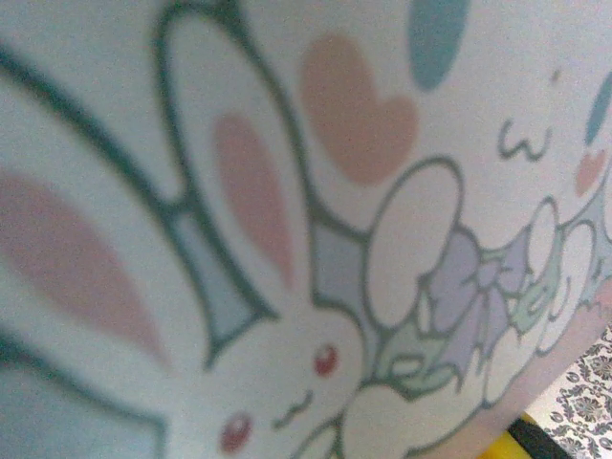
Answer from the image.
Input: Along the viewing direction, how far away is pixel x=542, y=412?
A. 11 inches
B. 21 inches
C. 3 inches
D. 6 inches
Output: B
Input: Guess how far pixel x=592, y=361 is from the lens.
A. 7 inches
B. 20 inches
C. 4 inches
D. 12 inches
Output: B
